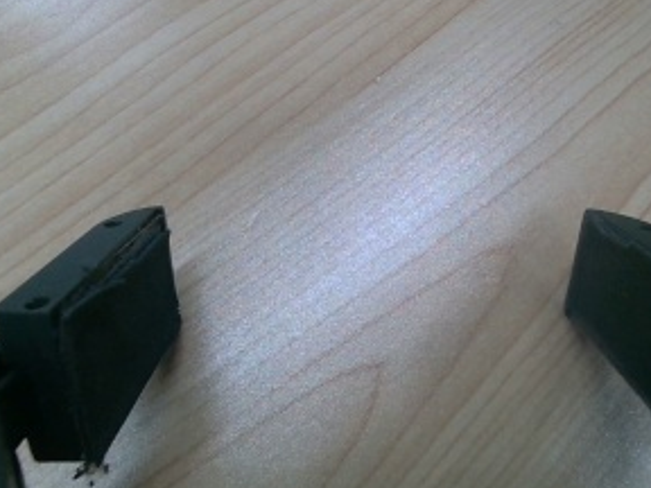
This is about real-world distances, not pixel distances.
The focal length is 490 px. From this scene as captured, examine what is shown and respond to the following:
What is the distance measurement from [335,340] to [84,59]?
100 mm

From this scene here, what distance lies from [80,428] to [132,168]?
0.068m

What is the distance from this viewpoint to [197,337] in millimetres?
100

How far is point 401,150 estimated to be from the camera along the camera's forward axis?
11.9 centimetres

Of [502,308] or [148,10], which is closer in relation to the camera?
[502,308]

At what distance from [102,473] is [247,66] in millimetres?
99

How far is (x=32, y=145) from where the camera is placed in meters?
0.119

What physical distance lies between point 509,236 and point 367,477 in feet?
0.195

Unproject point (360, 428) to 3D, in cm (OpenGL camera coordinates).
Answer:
(0.7, -3.5, -9.2)

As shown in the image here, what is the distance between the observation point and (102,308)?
0.069 meters

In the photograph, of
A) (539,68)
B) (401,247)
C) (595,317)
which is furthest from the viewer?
(539,68)

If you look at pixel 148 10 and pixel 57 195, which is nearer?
pixel 57 195

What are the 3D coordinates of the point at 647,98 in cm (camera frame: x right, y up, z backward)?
(8.5, 3.8, -12.5)

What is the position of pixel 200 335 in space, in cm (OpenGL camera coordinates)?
(-2.5, -1.9, -10.0)

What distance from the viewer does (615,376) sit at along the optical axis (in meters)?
0.097

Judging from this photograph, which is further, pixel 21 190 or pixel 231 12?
pixel 231 12

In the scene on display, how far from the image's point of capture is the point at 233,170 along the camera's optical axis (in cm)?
11.6

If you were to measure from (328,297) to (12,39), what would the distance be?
0.113 metres

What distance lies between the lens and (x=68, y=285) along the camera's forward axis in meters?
0.066

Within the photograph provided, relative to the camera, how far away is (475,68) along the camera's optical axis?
130 millimetres

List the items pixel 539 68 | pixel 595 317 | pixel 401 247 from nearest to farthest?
pixel 595 317 → pixel 401 247 → pixel 539 68

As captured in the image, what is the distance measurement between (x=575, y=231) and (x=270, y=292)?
2.77 inches

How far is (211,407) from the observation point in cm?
9.4
